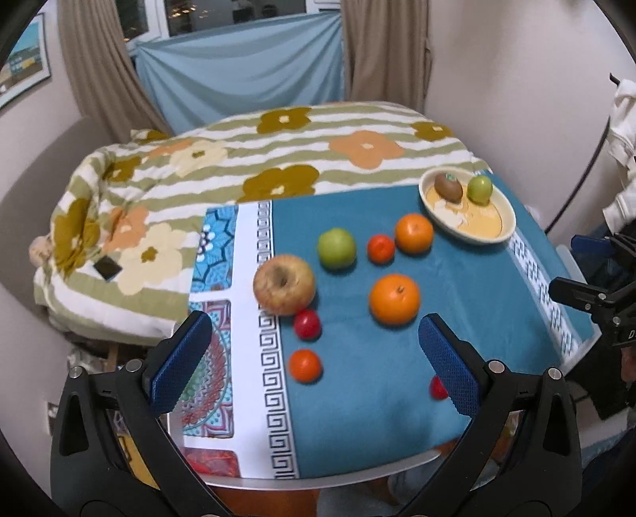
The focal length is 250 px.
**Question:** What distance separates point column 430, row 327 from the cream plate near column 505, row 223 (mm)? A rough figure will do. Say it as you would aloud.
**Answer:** Four hundred four millimetres.

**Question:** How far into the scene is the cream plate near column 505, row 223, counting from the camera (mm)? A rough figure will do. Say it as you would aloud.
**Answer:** Three hundred fifty-four millimetres.

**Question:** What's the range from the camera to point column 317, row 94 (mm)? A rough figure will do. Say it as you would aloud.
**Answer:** One thousand four hundred fifteen millimetres.

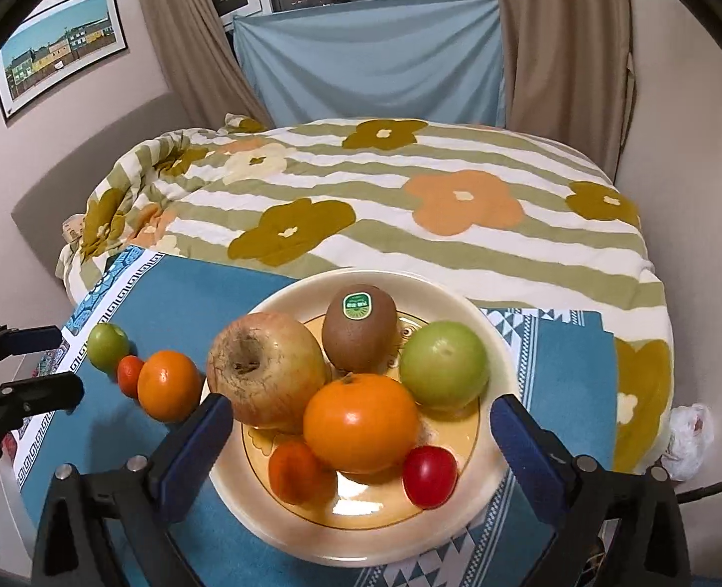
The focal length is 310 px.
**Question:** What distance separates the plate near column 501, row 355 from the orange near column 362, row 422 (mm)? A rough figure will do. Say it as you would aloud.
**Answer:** Ninety-five millimetres.

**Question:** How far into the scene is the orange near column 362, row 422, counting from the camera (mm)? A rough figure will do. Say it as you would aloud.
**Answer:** One hundred thirty-three millimetres.

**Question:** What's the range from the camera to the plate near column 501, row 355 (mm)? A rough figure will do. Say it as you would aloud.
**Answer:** One hundred sixty-nine millimetres.

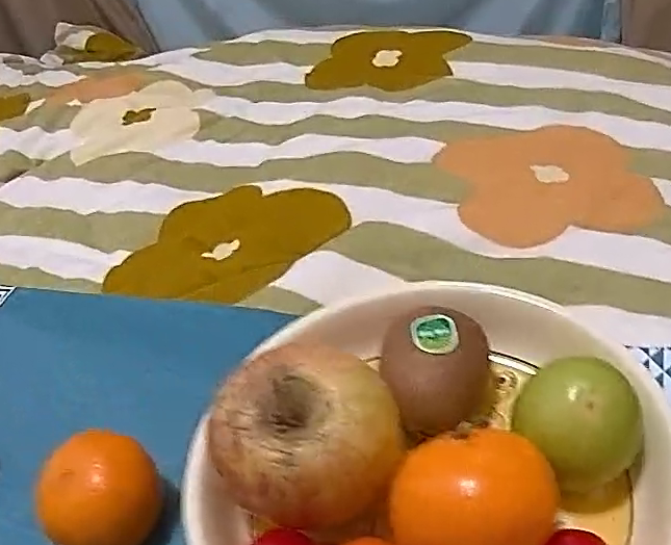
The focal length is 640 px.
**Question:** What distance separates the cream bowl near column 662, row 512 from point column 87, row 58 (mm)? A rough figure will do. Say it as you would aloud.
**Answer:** One thousand seven hundred twenty-six millimetres.

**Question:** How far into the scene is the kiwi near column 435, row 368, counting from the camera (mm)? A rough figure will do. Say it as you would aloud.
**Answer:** Two hundred fifty-nine millimetres.

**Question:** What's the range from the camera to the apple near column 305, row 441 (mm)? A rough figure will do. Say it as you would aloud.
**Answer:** Two hundred thirteen millimetres.

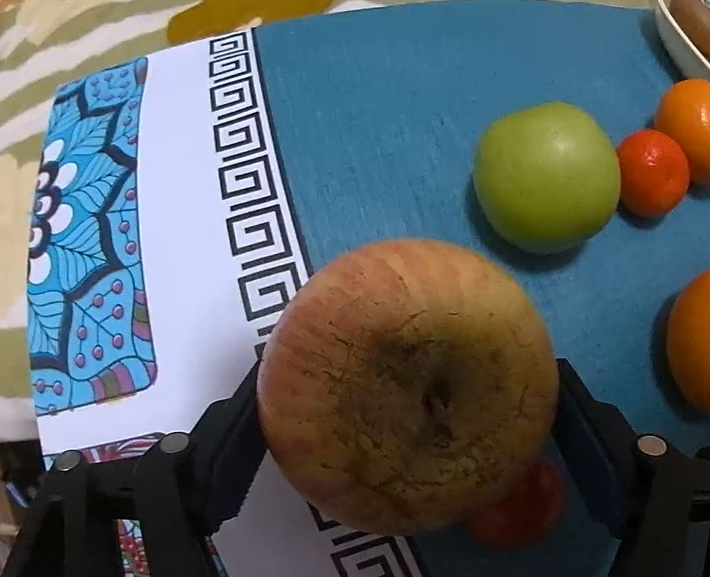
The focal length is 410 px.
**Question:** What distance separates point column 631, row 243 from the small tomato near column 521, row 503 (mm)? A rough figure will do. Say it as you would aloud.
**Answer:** One hundred twenty-one millimetres.

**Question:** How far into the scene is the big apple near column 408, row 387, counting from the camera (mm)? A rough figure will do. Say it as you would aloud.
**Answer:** Seventy-four millimetres.

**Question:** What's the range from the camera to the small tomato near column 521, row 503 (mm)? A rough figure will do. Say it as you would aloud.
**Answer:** Ninety-six millimetres.

